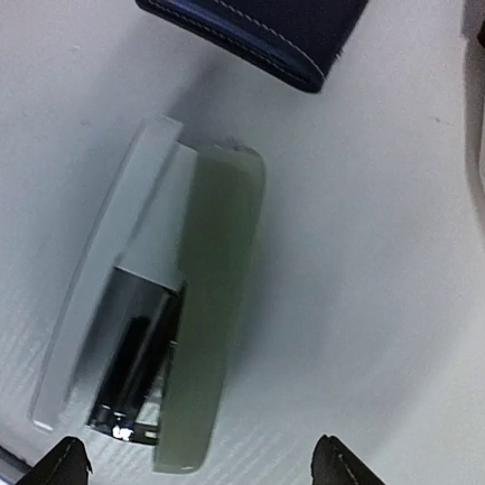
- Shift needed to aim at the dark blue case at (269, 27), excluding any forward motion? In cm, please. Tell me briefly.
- Translate 2.0cm right and 10.9cm up.
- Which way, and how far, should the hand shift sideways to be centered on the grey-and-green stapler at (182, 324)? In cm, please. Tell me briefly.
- From here, 0.6cm left.
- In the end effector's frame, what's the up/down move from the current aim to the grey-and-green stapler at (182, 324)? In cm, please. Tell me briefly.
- About 2.9cm up.
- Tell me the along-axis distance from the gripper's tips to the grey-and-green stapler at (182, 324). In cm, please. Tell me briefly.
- Approx. 2.1cm.
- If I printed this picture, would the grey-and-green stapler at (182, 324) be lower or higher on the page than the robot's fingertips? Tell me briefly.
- The grey-and-green stapler at (182, 324) is higher in the picture.
